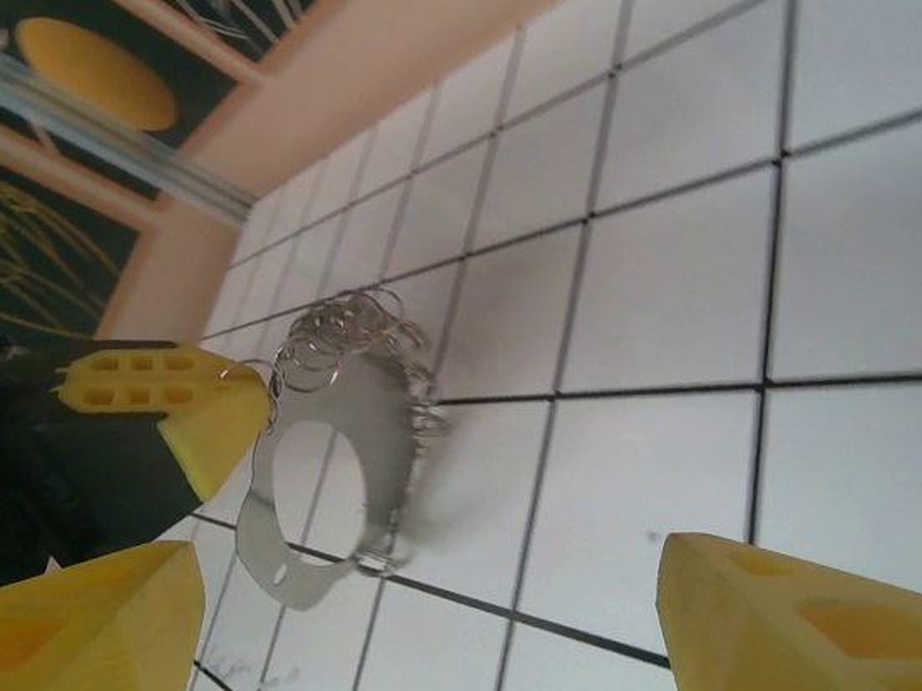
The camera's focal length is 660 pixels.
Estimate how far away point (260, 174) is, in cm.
86.3
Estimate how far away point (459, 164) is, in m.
0.485
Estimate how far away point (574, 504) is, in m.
0.283
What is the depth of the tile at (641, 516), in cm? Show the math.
Physical size ~ 9.5 cm
Opposite edges: (617, 639), (666, 396)
Size in the image = sqrt((666 - 617)**2 + (639 - 396)**2) = 248 px
Depth = focal length * physical size / size in the image = 660 * 9.5 / 248 = 25.3 cm
